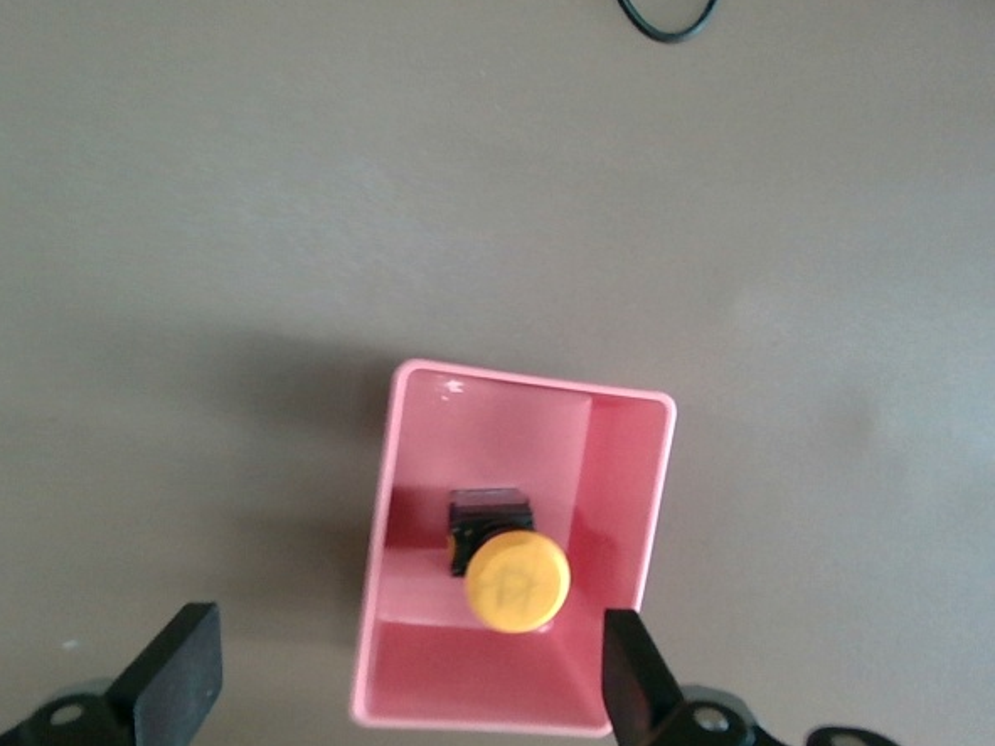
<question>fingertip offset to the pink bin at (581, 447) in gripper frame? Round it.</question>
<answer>right: 7 centimeters, up: 1 centimeter and forward: 16 centimeters</answer>
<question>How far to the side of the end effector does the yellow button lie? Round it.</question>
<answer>right: 3 centimeters</answer>
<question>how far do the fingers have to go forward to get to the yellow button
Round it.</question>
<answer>roughly 7 centimeters</answer>
